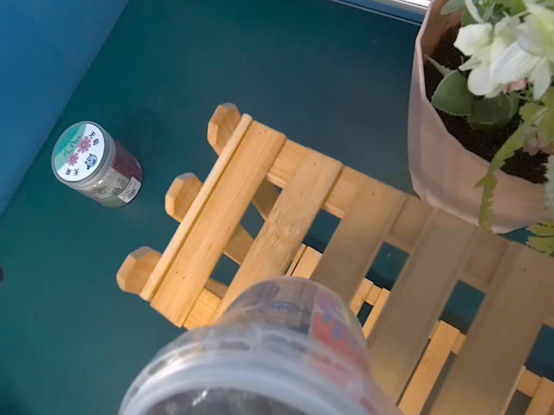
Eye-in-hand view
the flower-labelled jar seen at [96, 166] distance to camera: 44.7 cm
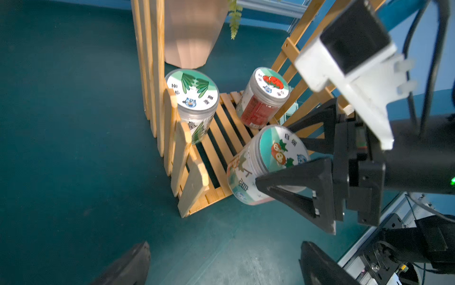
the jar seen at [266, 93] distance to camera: 28.4 cm
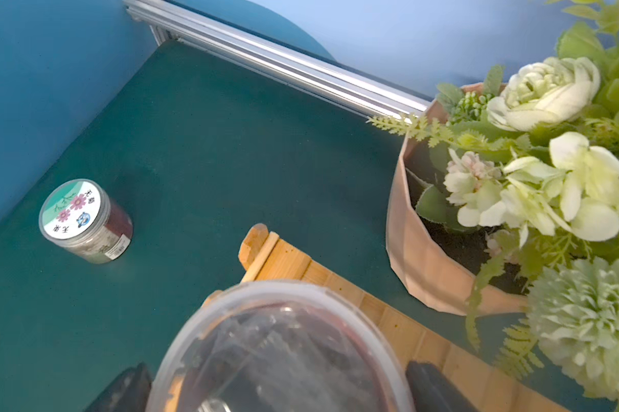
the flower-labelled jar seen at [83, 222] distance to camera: 42.3 cm
